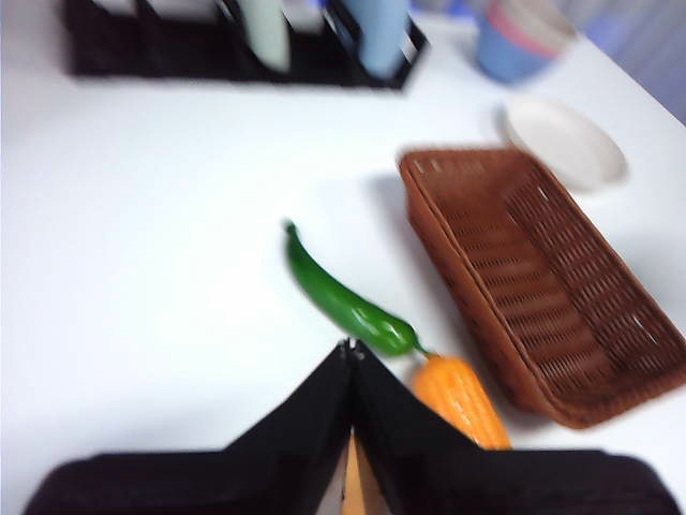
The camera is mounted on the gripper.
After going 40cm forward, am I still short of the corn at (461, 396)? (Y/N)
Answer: N
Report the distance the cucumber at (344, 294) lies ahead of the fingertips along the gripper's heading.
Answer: 0.240m
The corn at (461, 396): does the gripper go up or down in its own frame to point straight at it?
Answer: down
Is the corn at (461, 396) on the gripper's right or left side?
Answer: right
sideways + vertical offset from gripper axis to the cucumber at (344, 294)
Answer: left by 0.005m / down by 0.092m
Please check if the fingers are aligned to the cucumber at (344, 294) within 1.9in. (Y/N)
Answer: N
